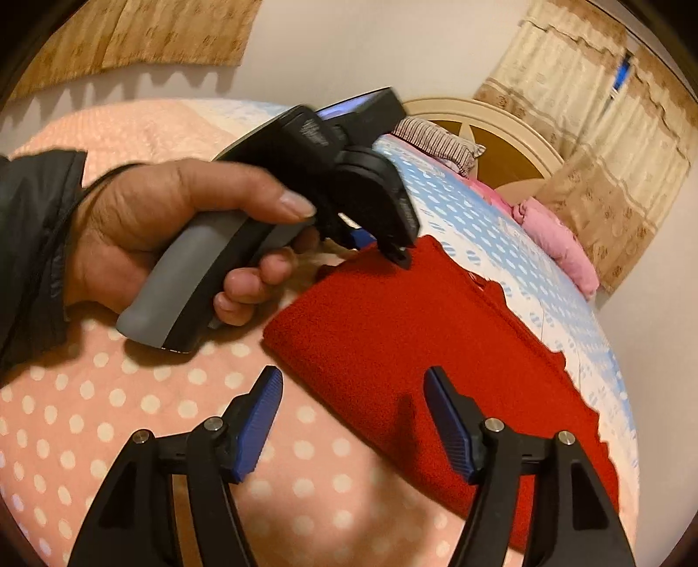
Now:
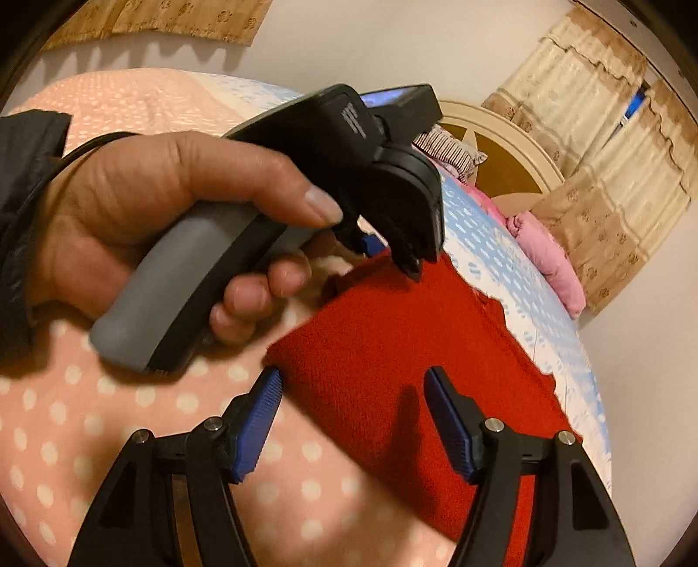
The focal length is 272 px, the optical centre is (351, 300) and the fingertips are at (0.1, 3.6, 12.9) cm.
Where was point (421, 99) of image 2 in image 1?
[380, 103]
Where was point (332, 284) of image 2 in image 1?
[322, 274]
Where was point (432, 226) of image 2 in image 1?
[398, 213]
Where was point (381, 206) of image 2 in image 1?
[353, 202]
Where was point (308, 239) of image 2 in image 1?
[294, 236]
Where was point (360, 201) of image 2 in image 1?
[334, 200]
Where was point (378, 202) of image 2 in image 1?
[349, 198]
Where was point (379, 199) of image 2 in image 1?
[349, 196]
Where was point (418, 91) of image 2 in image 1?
[377, 96]
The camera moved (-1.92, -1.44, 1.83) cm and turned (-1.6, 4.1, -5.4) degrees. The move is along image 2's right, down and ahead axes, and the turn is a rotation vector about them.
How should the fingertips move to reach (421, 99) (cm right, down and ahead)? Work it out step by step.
Same point in image 1: (380, 103)
Lens distortion: too large to triangulate
Estimated depth ~ 12.3 cm
Right of the camera ~ 4.1 cm
Down from the camera ~ -11.9 cm
From the fingertips = (right, down, depth) - fingertips = (4.1, -11.9, 12.3) - (0.1, 3.6, 12.9) = (4.0, -15.5, -0.6) cm
Between the fingers? no
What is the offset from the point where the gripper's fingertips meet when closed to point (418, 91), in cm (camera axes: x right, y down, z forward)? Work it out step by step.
Same point in image 1: (377, 96)
Lens distortion: too large to triangulate
Estimated depth ~ 12.1 cm
Right of the camera ~ 3.9 cm
Down from the camera ~ -12.4 cm
From the fingertips = (right, down, depth) - fingertips = (3.9, -12.4, 12.1) - (0.1, 3.6, 12.9) = (3.8, -16.0, -0.8) cm
Between the fingers? no
